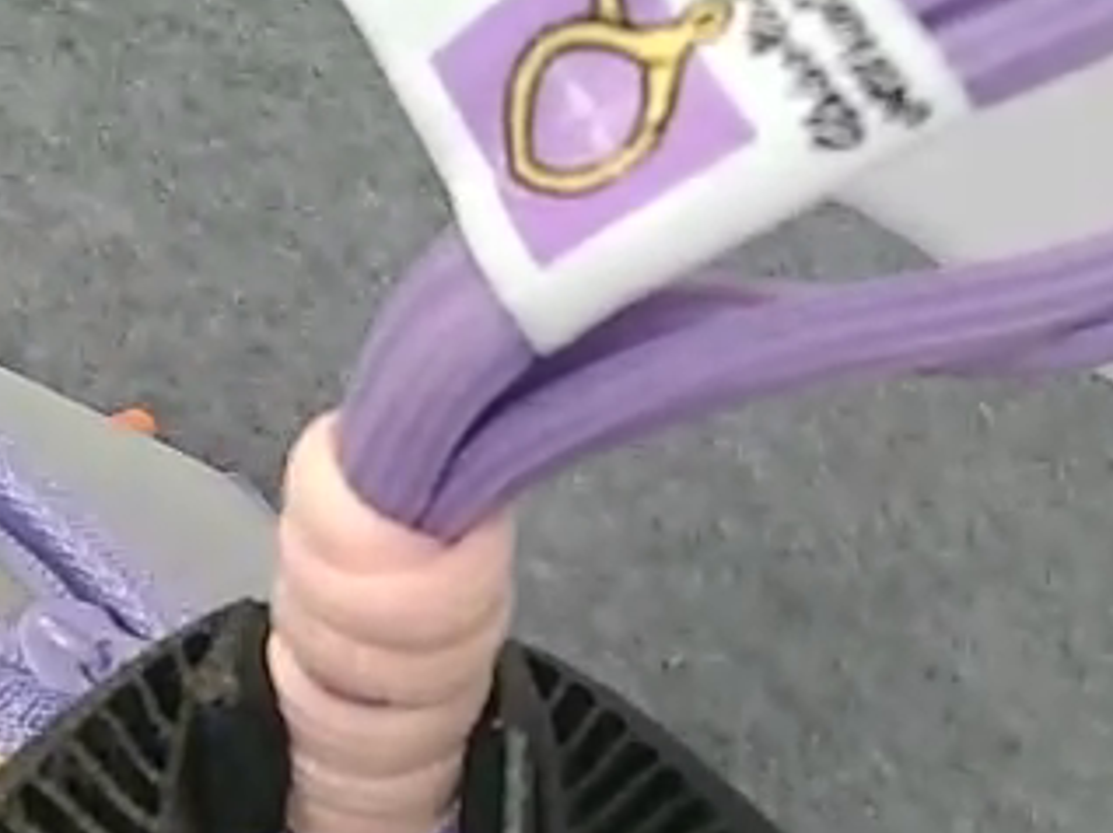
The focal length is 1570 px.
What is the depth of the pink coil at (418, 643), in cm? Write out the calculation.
Physical size ~ 1.5 cm
Edge pixels: (276, 631), (499, 651)
Size in pixels = sqrt((499 - 276)**2 + (651 - 631)**2) = 224 px
Depth = focal length * physical size / size in pixels = 1570 * 1.5 / 224 = 10.5 cm
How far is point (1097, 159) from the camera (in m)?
0.48
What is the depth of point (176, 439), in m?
0.41
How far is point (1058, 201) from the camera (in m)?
0.49
